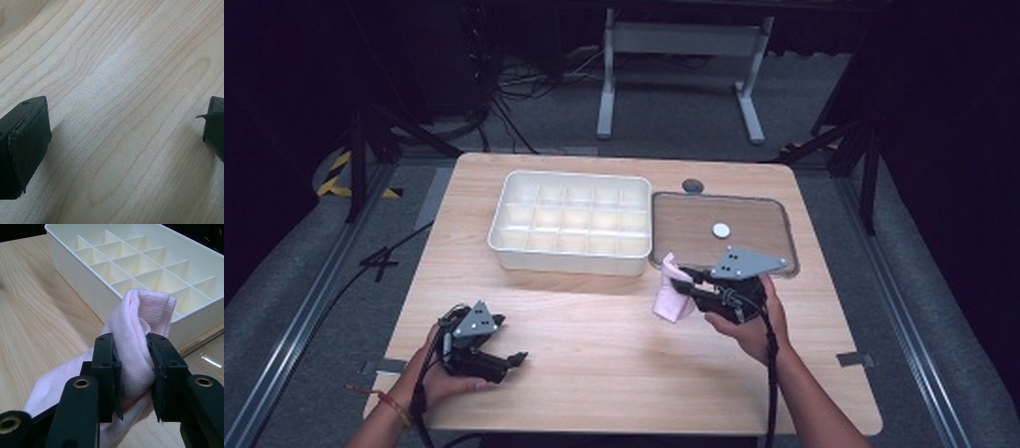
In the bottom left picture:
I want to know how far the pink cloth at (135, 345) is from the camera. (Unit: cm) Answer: It's 8 centimeters away.
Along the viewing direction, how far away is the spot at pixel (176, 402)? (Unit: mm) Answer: It's roughly 72 millimeters from the lens.
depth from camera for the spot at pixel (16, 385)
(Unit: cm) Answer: I'd say 22 centimeters.
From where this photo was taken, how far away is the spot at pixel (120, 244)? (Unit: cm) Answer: Depth: 38 centimeters.
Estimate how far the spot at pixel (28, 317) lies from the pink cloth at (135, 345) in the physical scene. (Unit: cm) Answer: That's roughly 25 centimeters.
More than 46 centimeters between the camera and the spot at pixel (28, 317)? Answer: no
